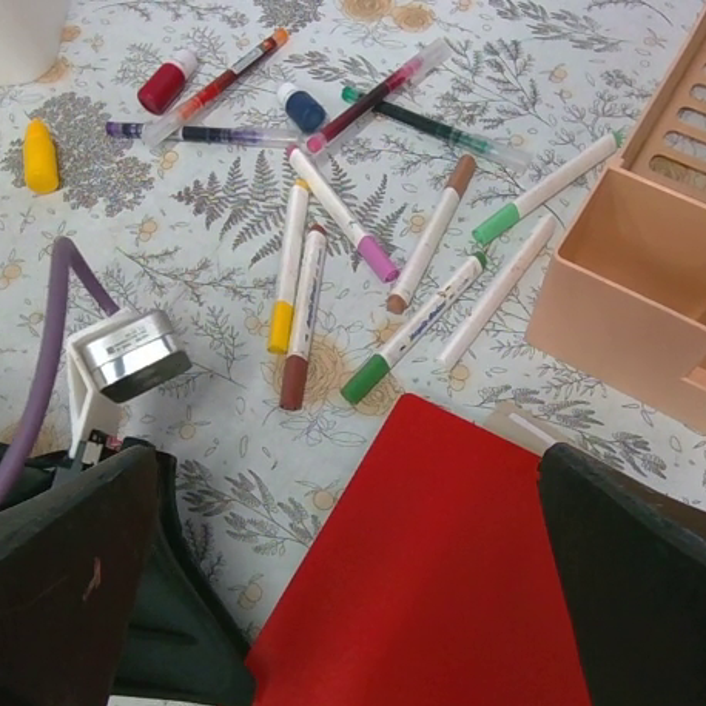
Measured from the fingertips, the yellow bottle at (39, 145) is 41.7cm away.
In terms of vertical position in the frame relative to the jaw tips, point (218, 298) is further up.
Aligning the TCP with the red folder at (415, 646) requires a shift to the right.
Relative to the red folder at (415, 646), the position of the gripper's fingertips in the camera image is higher.
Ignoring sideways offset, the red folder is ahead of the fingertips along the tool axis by 1.9cm.
